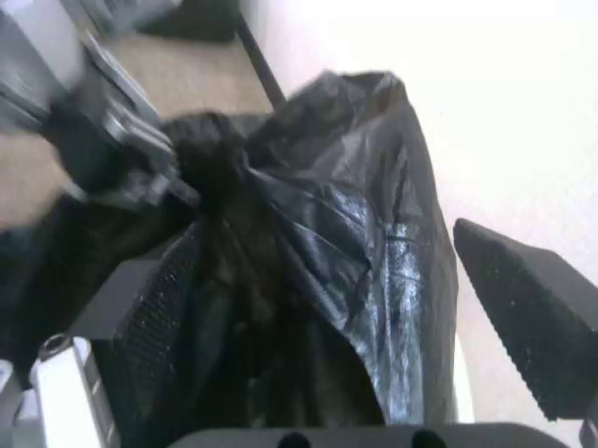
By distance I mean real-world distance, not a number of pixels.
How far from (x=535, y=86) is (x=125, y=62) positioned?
905 mm

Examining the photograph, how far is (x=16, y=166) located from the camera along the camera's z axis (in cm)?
56.4

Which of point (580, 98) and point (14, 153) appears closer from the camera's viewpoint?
point (580, 98)

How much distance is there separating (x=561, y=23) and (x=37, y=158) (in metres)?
0.85

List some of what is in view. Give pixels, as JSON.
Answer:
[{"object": "crinkled bag", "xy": [349, 211]}]

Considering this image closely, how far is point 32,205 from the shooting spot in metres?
0.54

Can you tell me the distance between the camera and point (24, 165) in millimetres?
571

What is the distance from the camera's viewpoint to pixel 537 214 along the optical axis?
15.06 inches

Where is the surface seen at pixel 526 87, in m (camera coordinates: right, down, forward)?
(0.276, -0.125, 0.369)

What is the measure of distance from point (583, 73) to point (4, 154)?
2.951ft

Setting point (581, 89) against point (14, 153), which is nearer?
point (581, 89)

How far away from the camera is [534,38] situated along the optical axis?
353 mm

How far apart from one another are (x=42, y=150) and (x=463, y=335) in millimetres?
835

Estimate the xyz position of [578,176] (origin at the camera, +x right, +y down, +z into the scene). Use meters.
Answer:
(0.315, -0.040, 0.341)

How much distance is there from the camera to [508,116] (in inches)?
15.39

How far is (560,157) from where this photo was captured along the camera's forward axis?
35.1 cm

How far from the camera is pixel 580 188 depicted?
1.120ft
